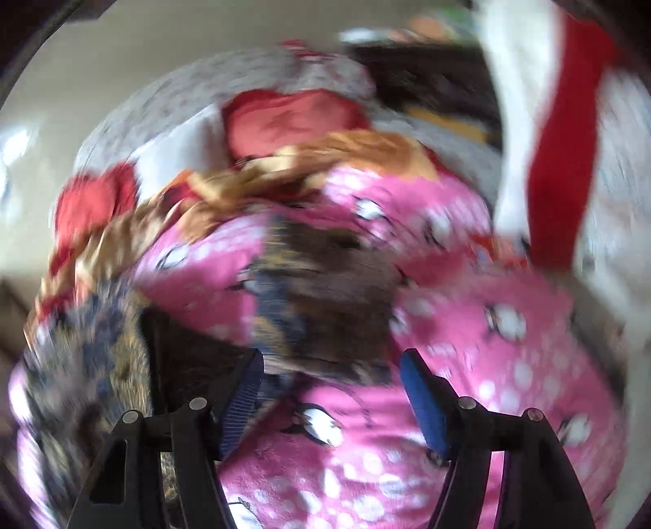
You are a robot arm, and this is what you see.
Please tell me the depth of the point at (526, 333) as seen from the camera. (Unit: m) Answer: The point at (526, 333) sits about 0.152 meters away.
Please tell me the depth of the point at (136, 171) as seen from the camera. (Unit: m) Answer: The point at (136, 171) sits about 0.484 meters away.
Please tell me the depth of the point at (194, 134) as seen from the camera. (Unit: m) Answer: The point at (194, 134) sits about 0.518 meters away.
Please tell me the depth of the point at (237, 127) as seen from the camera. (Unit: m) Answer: The point at (237, 127) sits about 0.575 meters away.
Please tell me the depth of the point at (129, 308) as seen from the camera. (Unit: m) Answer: The point at (129, 308) sits about 0.178 meters away.
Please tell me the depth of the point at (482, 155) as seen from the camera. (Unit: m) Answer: The point at (482, 155) sits about 0.425 meters away.
